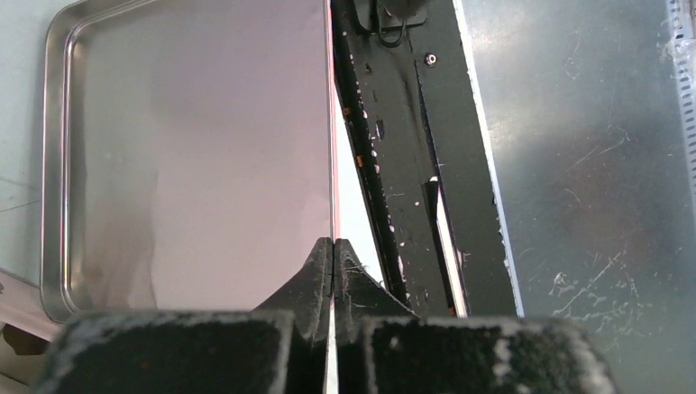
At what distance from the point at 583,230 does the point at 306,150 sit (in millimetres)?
407

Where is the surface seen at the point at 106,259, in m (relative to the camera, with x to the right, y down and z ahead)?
(-0.142, 0.037, 0.223)

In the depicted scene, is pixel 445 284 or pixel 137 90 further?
pixel 445 284

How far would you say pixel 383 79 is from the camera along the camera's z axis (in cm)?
33.4

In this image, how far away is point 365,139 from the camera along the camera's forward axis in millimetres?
330

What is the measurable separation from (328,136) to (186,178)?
8.6 centimetres

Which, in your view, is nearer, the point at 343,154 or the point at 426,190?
the point at 343,154

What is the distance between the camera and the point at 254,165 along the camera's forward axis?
0.174m

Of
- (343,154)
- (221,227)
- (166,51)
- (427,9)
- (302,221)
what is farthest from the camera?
(427,9)

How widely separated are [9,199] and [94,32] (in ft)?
0.381

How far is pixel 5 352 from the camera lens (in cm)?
20.9

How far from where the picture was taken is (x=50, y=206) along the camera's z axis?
236 mm

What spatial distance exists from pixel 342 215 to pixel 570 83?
1.013ft

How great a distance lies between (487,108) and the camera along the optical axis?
38.1 cm

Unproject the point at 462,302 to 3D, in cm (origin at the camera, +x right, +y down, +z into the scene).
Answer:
(11.0, 10.2, 37.4)

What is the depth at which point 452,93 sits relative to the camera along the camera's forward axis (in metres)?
0.360

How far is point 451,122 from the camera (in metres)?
0.360

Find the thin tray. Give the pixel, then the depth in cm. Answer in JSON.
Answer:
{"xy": [188, 145], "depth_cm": 19.9}
